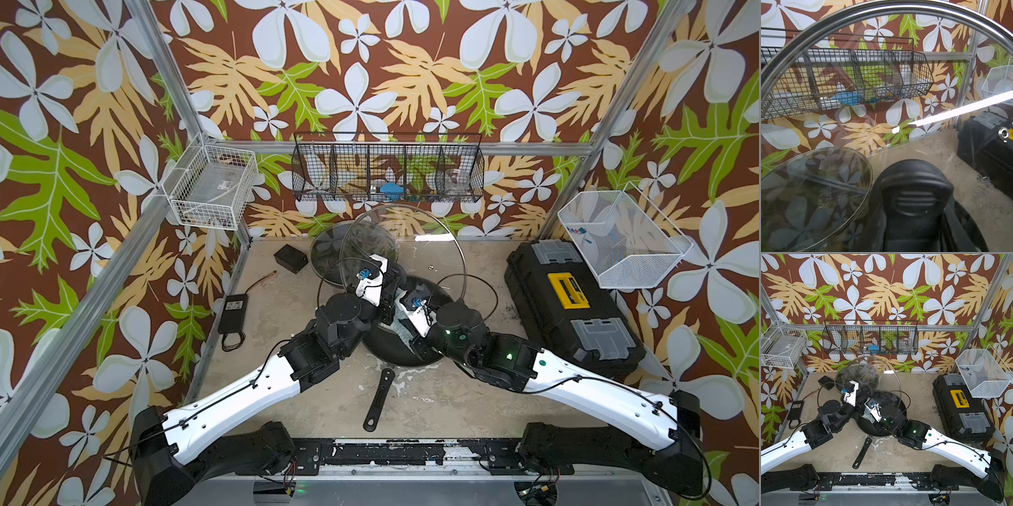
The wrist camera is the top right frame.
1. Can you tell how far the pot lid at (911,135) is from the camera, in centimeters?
That's 76.8 centimeters.
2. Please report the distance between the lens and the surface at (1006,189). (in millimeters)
It's 430 millimeters away.
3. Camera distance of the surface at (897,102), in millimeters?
Looks like 642 millimeters.
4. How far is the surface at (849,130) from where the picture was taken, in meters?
Roughly 0.617 meters from the viewpoint.
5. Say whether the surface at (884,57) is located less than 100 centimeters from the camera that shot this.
Yes
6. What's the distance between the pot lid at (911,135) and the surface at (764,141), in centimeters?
Approximately 56.6 centimeters.
